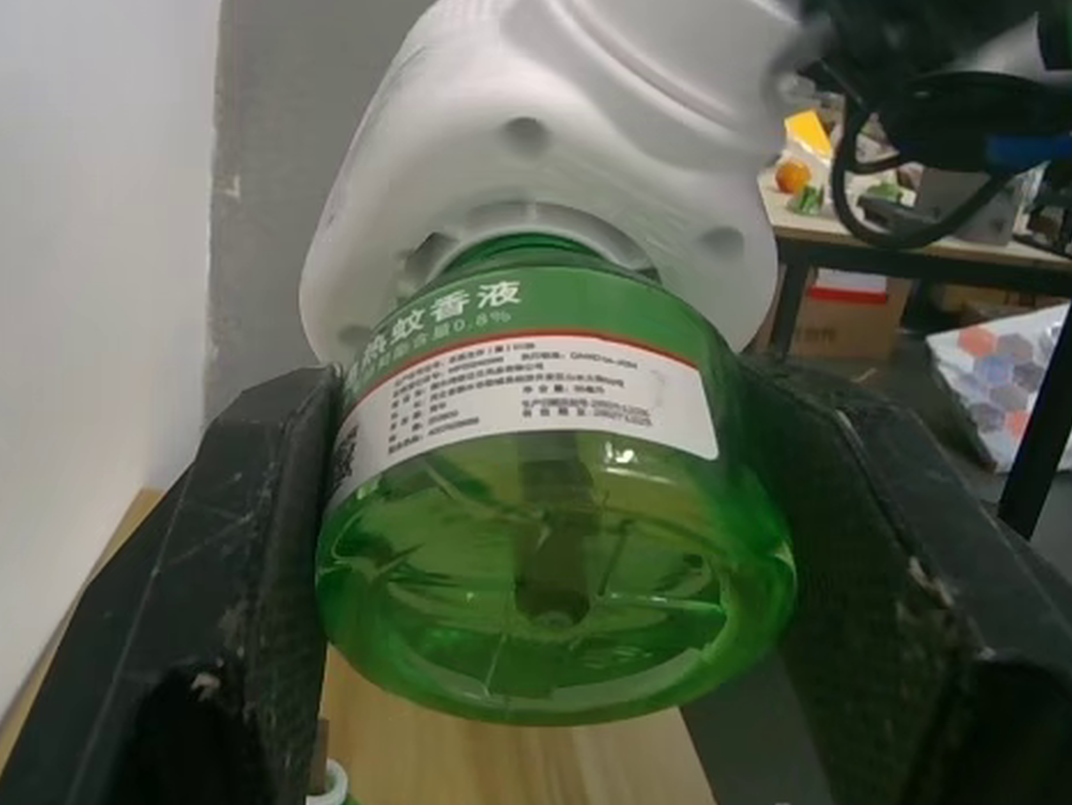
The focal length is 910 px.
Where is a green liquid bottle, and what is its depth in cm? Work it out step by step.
Pixel: (544, 500)
Edge pixels: (335, 451), (787, 525)
Apparent size = √((787 − 335)² + (525 − 451)²) = 458 px
Real size ≈ 3.8 cm
Depth = focal length × real size ÷ apparent size = 910 × 3.8 ÷ 458 = 7.6 cm
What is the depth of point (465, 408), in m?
0.073
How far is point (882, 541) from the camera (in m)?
0.063
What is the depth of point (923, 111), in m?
0.299
